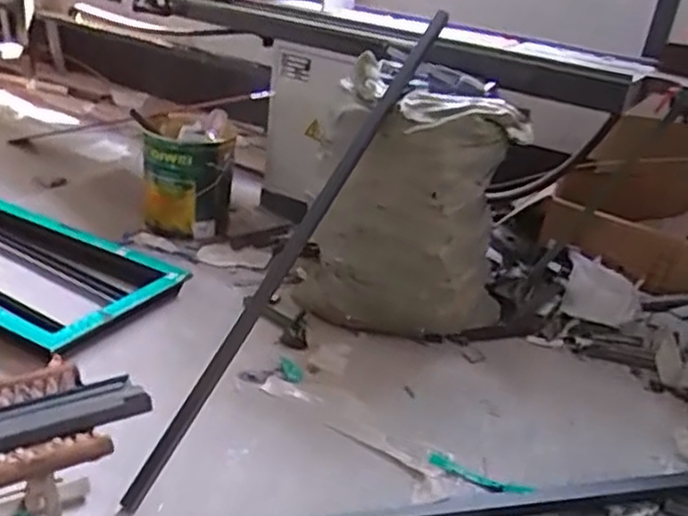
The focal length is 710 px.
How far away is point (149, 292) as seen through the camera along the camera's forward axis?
1.886 metres

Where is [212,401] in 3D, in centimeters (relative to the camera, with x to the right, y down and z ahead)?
(-28.8, 31.5, 156.4)

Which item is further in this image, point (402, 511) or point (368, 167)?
point (368, 167)

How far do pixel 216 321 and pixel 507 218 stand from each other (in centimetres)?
115.3

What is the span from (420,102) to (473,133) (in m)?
0.141

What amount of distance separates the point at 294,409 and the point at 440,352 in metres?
0.456

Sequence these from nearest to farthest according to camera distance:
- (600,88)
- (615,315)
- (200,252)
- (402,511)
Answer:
(402,511) → (600,88) → (615,315) → (200,252)

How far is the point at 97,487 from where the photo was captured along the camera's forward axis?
1.299 m

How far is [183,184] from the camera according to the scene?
7.107 ft

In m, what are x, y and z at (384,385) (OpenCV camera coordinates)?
(0.095, 0.301, 1.685)

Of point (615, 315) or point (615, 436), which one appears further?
point (615, 315)

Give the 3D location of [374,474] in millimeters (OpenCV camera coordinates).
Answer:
(60, 427, 1406)

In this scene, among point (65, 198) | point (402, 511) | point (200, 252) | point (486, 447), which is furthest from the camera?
point (65, 198)

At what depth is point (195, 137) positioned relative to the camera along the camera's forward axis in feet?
6.962

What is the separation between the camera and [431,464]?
4.750 feet

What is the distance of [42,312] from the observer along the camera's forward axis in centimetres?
176.7

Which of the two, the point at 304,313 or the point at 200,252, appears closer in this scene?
the point at 304,313

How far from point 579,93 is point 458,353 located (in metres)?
0.732

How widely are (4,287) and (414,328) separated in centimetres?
108.6

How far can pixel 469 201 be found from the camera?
1652 millimetres

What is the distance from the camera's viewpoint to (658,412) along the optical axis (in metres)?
1.692

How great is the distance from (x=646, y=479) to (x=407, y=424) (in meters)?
0.491

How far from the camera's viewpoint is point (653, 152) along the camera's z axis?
2315 millimetres
